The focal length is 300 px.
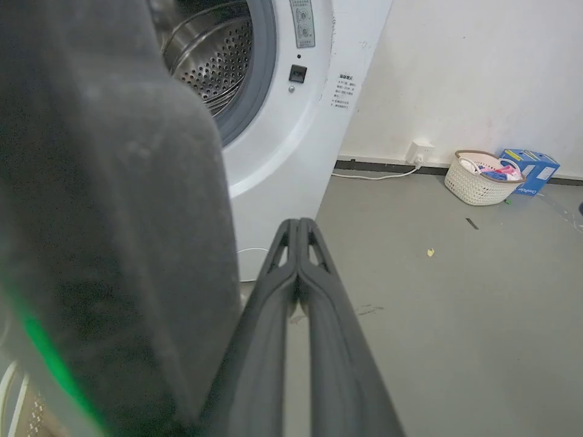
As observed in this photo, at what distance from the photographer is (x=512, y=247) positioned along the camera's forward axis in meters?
1.040

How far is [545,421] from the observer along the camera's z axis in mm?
587

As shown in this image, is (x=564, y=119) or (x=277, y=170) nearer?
(x=277, y=170)

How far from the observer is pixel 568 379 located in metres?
0.671

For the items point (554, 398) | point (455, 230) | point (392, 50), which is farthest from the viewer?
point (455, 230)

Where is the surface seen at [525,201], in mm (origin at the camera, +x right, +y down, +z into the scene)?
(1099, -77, 1319)

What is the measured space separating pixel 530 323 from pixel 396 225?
0.463 m

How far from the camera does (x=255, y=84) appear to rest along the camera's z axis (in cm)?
39.7

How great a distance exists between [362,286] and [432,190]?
0.680 meters

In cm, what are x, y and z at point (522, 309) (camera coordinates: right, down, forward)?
(66.9, 26.7, 81.9)

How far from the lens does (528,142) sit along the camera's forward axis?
4.329 ft

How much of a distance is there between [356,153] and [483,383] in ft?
2.740

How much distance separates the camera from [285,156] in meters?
0.465

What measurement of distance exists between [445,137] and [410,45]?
44.8cm

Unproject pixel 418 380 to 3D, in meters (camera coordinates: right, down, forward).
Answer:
(0.267, 0.342, 0.613)

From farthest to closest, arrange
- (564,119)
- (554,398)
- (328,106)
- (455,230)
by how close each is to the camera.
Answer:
(564,119) → (455,230) → (554,398) → (328,106)

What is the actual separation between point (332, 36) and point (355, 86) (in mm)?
74

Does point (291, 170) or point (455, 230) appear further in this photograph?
point (455, 230)

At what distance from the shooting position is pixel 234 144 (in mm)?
451

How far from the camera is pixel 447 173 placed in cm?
127.4

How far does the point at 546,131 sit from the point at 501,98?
40.3 cm

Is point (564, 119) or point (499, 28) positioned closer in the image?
point (499, 28)

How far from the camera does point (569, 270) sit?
99.4 centimetres
